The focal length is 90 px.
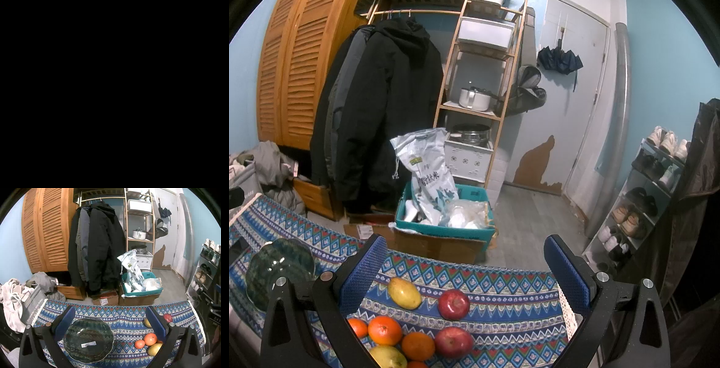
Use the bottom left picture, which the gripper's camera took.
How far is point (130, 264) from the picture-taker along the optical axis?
2.039 feet

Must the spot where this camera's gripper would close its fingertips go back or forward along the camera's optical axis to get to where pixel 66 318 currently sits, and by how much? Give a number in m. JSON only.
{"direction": "back", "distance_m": 0.048}

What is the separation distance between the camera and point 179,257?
135.1cm

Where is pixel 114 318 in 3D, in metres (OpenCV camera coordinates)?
(0.023, 0.202, 0.427)

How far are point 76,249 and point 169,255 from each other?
187.2 centimetres

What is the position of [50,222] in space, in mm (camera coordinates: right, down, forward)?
(-541, -536, 486)

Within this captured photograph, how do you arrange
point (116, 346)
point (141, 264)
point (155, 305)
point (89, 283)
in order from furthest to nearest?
point (141, 264), point (89, 283), point (155, 305), point (116, 346)

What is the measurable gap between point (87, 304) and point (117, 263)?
61.3cm

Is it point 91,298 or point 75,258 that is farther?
point 91,298

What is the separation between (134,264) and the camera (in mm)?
722

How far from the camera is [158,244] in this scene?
4.608 ft

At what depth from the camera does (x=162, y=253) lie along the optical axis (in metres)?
1.500

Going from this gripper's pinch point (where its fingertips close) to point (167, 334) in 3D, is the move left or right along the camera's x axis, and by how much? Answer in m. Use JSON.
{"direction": "right", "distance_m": 0.054}

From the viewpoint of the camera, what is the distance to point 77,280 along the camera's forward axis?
0.716m

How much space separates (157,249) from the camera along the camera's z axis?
1.477 metres

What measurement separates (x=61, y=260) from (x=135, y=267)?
0.711m

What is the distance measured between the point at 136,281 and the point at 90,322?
0.495m

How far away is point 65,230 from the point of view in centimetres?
54.7

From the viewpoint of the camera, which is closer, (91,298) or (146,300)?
(146,300)

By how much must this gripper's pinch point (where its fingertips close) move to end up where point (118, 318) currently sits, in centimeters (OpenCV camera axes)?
(4.4, 15.7, 27.7)

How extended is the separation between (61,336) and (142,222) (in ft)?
4.015

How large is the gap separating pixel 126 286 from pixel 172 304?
0.414 meters

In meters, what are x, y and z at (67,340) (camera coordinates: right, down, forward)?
(-0.217, 0.301, 0.314)

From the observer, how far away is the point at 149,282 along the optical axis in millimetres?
676

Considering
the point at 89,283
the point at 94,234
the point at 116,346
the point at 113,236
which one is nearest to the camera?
the point at 116,346

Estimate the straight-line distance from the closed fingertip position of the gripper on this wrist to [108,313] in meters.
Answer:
0.361

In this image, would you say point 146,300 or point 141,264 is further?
point 141,264
